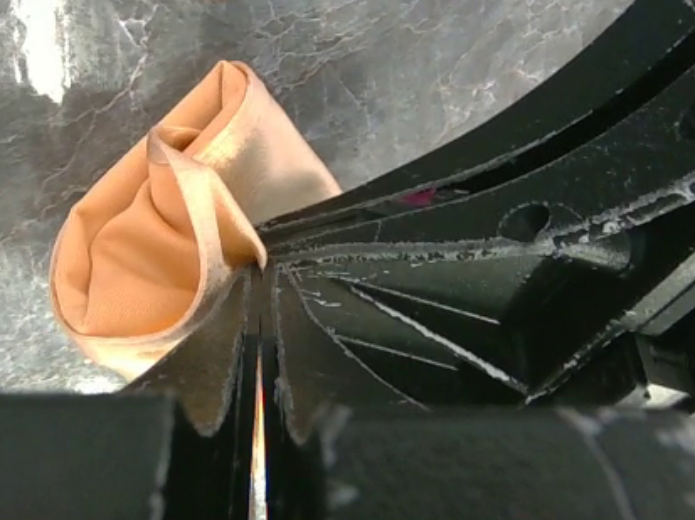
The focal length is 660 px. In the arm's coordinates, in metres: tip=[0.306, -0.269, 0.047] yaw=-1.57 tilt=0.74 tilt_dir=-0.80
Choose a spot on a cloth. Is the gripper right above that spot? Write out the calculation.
Cloth: pixel (148, 253)
Spot straight below the gripper: (183, 221)
Gap right in the picture ≈ -0.018 m
Gap up in the picture ≈ 0.003 m
Picture right, in the arm's axes = (cos(yaw), sin(yaw)) = (cos(-1.57), sin(-1.57)) = (0.001, -1.000)
Picture up, in the arm's axes = (-sin(yaw), cos(yaw)) = (1.000, 0.001)
Move = gap right × picture right + gap up × picture up = -0.018 × (0.001, -1.000) + 0.003 × (1.000, 0.001) = (0.003, 0.018) m
Target = tip + move = (0.306, -0.269) + (0.003, 0.018) = (0.309, -0.251) m
Distance to move = √(0.003² + 0.018²) = 0.018 m
Lined up (within 0.02 m)? 0.018 < 0.02, so yes
